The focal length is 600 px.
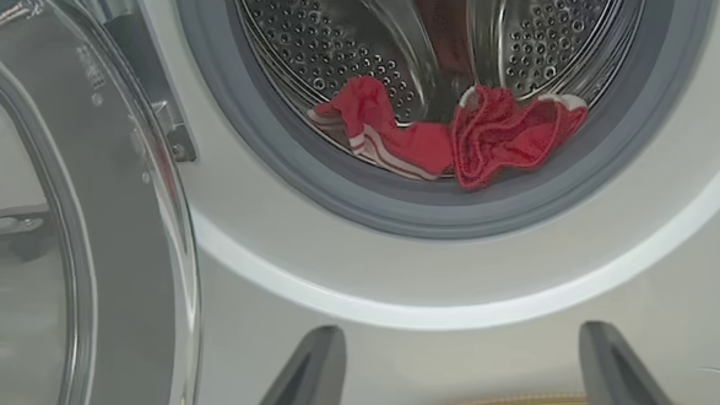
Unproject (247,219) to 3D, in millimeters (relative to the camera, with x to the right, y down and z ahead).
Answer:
(-83, 14, 472)

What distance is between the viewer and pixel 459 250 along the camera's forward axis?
18.99 inches

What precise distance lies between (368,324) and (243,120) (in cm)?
19.3

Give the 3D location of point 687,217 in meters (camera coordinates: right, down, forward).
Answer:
(0.254, 0.010, 0.437)

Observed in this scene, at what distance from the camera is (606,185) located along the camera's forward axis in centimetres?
44.1

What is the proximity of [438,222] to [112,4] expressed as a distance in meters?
0.256

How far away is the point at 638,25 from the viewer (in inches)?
16.86

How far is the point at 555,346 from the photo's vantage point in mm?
510

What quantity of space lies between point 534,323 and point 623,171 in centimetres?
15.4

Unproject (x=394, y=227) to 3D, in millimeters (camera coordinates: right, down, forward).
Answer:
(28, 20, 478)

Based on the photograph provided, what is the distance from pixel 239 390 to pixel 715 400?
46.5 centimetres

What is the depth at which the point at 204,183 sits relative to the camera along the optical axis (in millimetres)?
459

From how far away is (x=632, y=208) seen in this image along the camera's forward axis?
1.466ft

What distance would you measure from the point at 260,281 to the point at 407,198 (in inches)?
5.36

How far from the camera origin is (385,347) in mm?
517

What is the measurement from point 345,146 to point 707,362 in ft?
1.265

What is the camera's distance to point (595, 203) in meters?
0.449

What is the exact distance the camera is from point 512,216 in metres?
0.462
